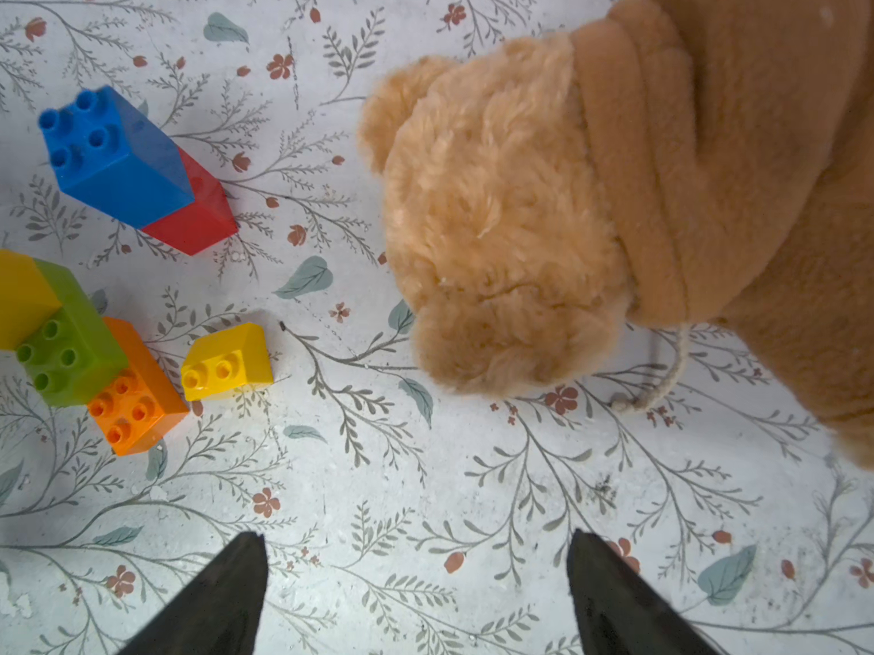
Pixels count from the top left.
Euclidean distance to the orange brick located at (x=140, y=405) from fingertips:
17.3 cm
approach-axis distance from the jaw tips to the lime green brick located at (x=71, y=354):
9.7 cm
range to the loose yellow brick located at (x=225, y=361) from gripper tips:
13.2 cm
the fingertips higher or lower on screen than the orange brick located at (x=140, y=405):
lower
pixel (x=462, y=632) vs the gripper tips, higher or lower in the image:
lower
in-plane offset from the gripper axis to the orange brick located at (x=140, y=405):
left: 14.1 cm and down: 2.7 cm
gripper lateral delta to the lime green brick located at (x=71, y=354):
left: 16.7 cm
